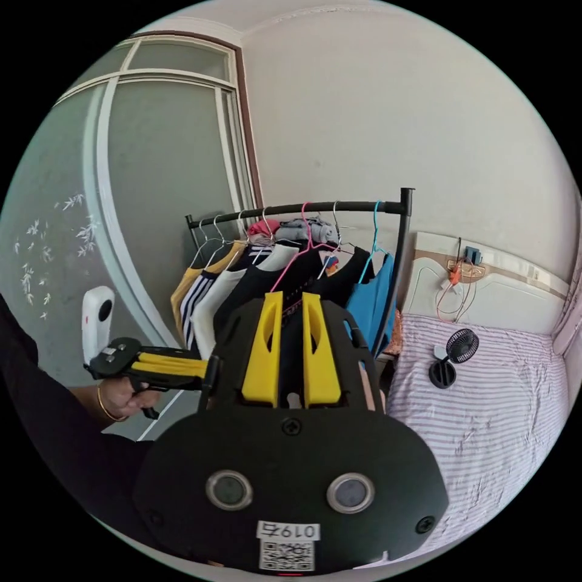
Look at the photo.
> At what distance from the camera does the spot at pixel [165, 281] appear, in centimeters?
73.7 centimeters.
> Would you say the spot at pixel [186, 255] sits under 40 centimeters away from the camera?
No.
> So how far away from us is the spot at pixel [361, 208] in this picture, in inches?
13.6 inches.
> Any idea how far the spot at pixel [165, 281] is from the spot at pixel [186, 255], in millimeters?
192 millimeters.
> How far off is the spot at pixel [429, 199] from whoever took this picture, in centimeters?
77.9 centimeters.
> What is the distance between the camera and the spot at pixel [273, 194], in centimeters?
121.5 centimeters.
